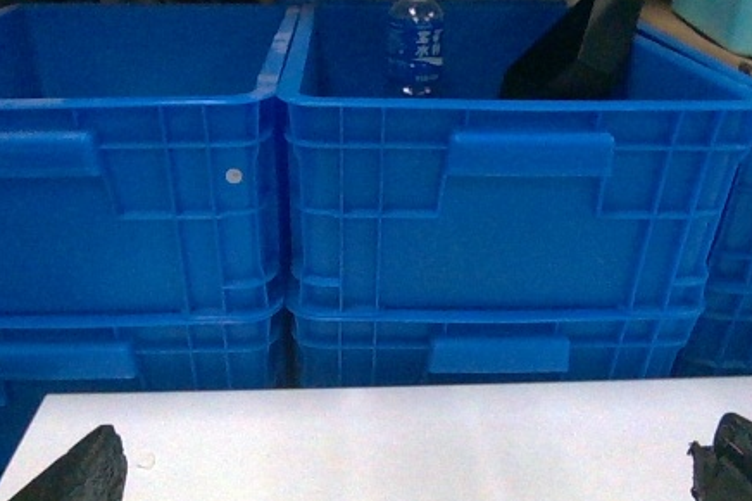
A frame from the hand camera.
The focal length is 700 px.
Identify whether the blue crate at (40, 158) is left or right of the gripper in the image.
Left.
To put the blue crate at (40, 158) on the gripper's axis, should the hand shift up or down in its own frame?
Down.
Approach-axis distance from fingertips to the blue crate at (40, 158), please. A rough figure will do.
Approx. 33 centimeters.
